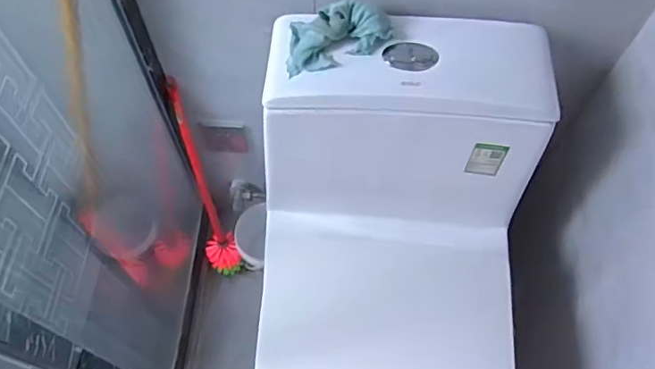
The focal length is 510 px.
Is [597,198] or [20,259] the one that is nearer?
[20,259]

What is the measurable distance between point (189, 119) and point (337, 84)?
415mm

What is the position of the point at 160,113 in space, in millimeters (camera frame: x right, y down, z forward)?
(-305, -128, 910)

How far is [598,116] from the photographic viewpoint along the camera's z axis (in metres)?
0.825

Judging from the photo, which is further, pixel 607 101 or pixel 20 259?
pixel 607 101

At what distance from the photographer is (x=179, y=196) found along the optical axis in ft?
3.616

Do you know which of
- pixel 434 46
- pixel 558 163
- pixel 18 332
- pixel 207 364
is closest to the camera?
pixel 18 332

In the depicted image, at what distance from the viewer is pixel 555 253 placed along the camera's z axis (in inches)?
35.61

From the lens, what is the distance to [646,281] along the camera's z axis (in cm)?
68.2

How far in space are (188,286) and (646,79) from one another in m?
0.895

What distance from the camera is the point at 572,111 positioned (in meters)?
0.874

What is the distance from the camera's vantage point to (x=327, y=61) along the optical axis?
26.87 inches

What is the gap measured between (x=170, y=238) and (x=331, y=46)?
0.637 m

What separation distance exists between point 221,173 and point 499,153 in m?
0.649

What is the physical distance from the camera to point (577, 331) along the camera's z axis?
834 millimetres

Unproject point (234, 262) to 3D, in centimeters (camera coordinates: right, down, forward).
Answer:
(-21.5, 17.9, 114.8)

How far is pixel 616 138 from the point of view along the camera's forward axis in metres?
0.784

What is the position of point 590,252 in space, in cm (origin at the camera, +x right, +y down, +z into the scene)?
(40.6, 10.7, 82.0)

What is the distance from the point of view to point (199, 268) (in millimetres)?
1156

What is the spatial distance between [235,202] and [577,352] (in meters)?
0.725

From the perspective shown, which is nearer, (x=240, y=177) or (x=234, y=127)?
(x=234, y=127)

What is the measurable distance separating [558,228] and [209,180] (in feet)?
2.346

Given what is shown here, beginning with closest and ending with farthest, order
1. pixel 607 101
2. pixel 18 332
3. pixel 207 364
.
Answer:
pixel 18 332 < pixel 607 101 < pixel 207 364
